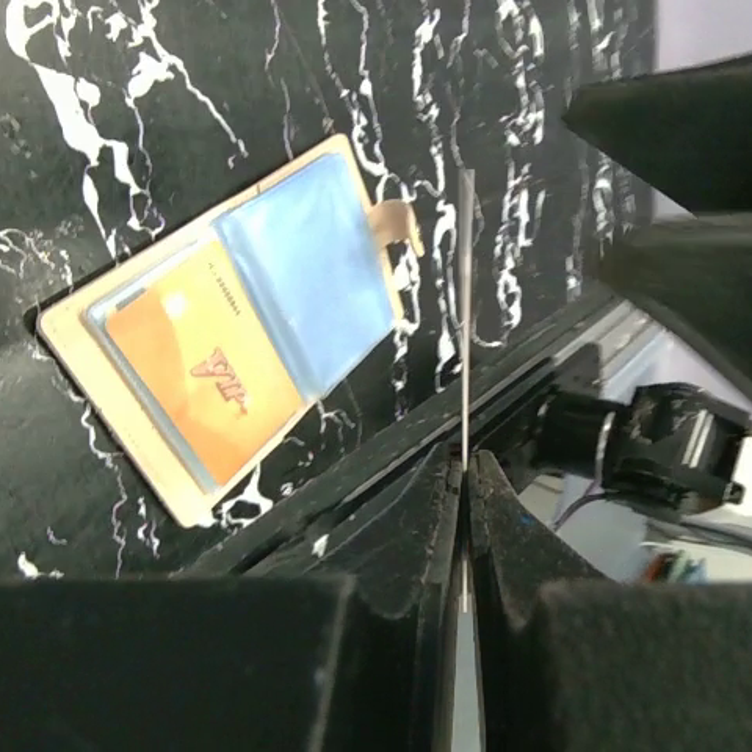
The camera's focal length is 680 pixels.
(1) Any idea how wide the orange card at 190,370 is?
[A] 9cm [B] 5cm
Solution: [B] 5cm
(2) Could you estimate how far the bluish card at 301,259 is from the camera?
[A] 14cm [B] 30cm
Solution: [B] 30cm
